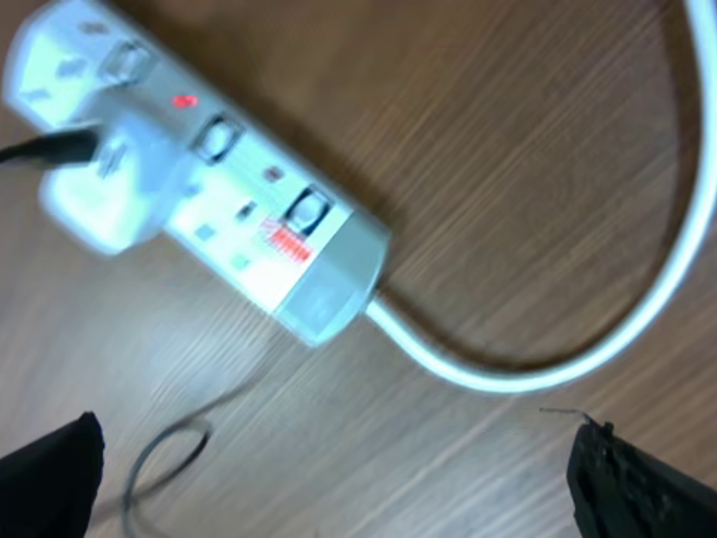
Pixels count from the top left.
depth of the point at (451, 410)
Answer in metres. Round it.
0.27 metres

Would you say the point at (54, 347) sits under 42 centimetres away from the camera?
yes

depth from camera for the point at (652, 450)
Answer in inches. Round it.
10 inches

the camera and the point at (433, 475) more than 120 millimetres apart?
yes

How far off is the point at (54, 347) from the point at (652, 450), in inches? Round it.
14 inches

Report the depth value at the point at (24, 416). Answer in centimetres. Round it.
35 centimetres

